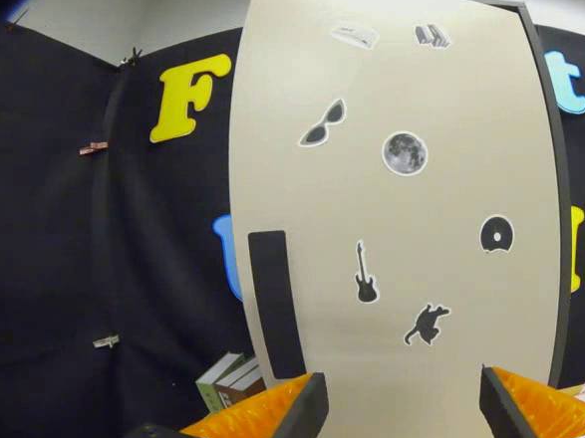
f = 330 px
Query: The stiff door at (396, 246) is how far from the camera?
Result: Roughly 306 mm
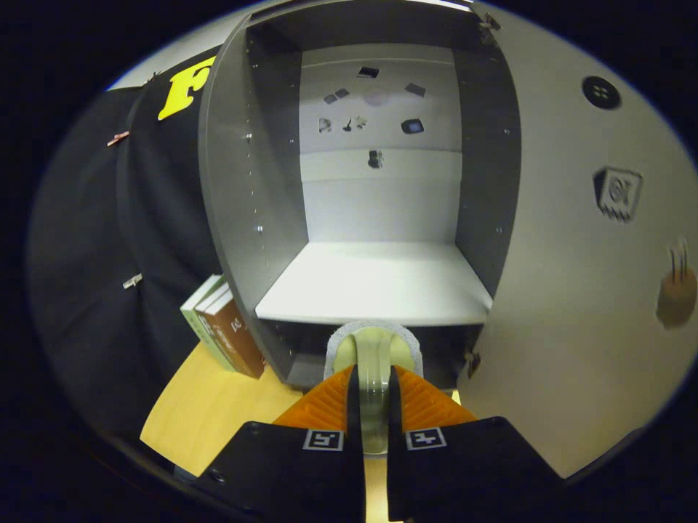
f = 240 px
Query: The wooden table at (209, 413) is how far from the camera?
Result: Roughly 394 mm
